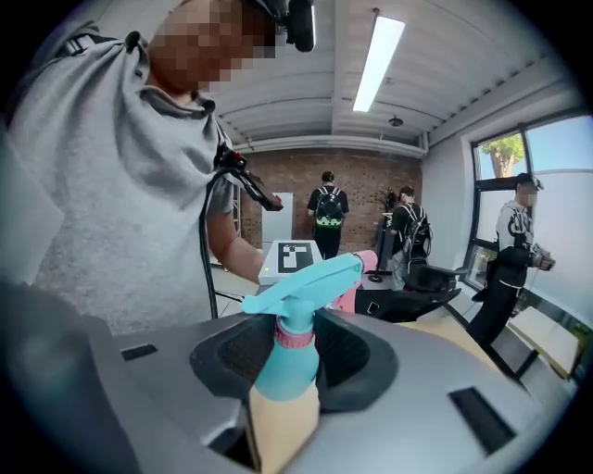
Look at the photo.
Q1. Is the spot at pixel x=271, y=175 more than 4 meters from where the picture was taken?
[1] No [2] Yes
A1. 1

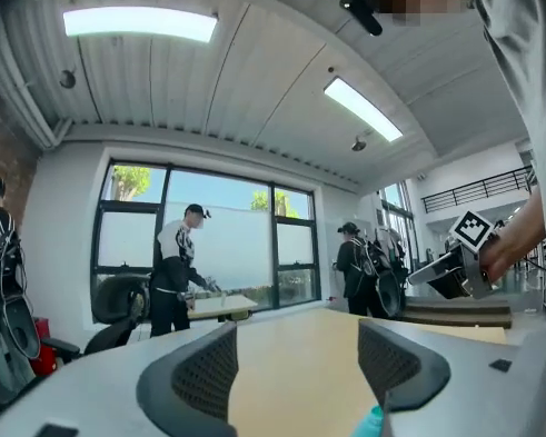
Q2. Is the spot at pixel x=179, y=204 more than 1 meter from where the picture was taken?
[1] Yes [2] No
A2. 1

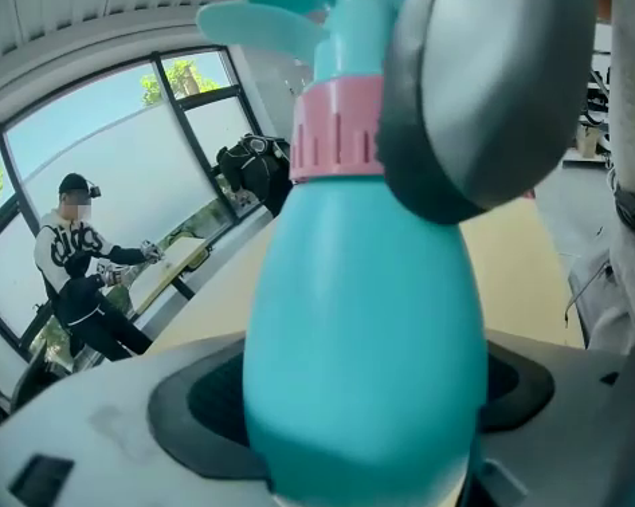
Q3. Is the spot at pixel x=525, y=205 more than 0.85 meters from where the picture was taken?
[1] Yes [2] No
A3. 2

